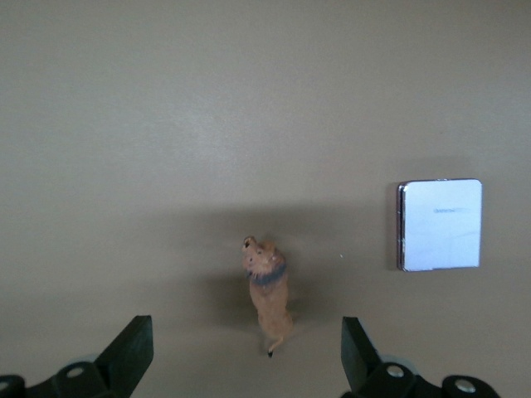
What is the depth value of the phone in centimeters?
About 30 centimeters from the camera.
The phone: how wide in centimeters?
About 8 centimeters.
